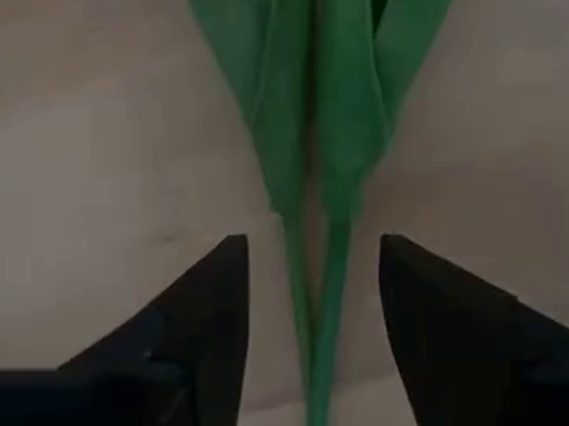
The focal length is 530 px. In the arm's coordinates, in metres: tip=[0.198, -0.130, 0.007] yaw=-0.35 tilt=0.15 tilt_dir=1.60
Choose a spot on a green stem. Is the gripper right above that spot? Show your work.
Green stem: at (338, 230)
Spot straight below the gripper: (314, 225)
Offset right in the picture ~ 0.006 m
Offset up in the picture ~ -0.001 m
Picture right, in the arm's axes = (cos(yaw), sin(yaw)) = (cos(-0.35), sin(-0.35)) = (0.939, -0.343)
Picture up, in the arm's axes = (-sin(yaw), cos(yaw)) = (0.343, 0.939)
Move = offset right * picture right + offset up * picture up = 0.006 * (0.939, -0.343) + (-0.001) * (0.343, 0.939) = (0.005, -0.003) m
Target = tip + move = (0.198, -0.130) + (0.005, -0.003) = (0.203, -0.133) m
Distance to move = sqrt(0.005**2 + (-0.003)**2) = 0.006 m
Lined up (within 0.02 m)? 0.006 < 0.02, so yes
